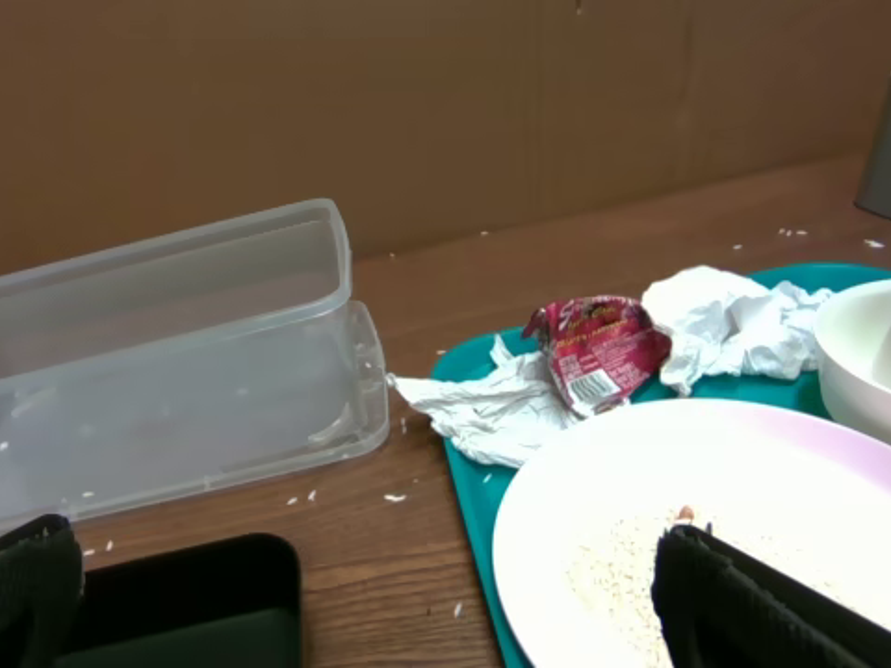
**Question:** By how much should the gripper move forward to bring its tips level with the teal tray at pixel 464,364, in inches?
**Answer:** 11.1 in.

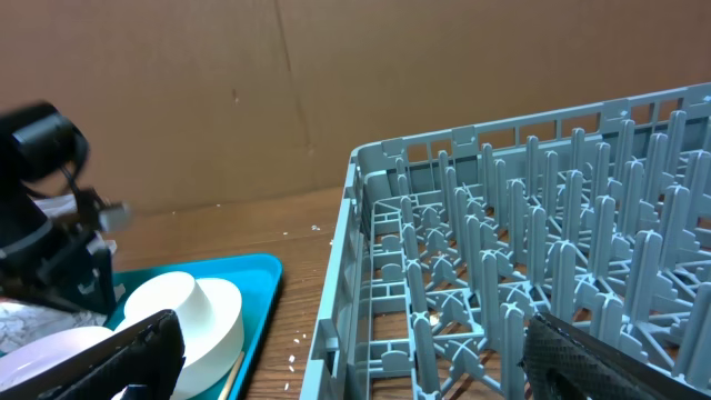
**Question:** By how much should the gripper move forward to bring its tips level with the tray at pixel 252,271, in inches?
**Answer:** 12.0 in.

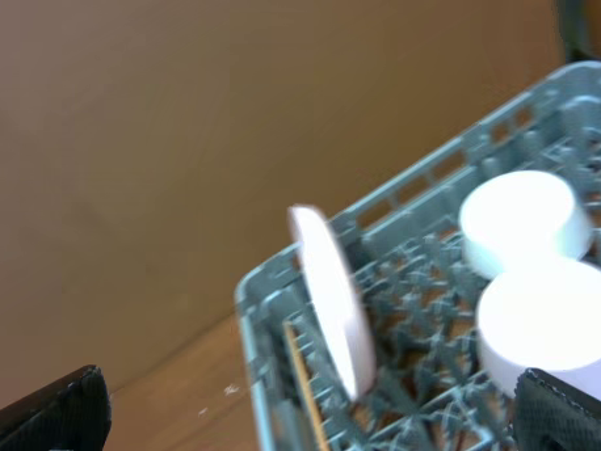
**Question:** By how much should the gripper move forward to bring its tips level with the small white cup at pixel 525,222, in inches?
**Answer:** 10.8 in.

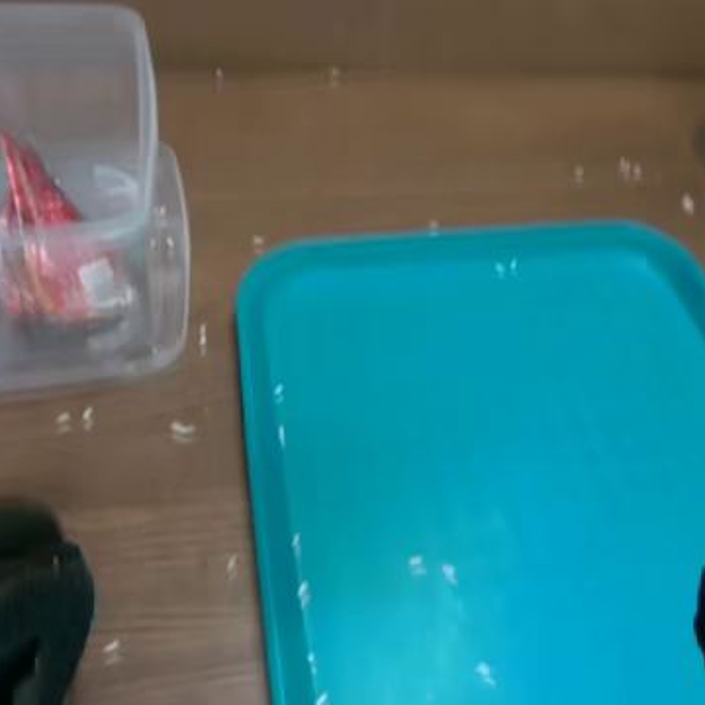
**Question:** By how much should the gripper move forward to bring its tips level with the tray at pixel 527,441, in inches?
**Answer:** 8.7 in.

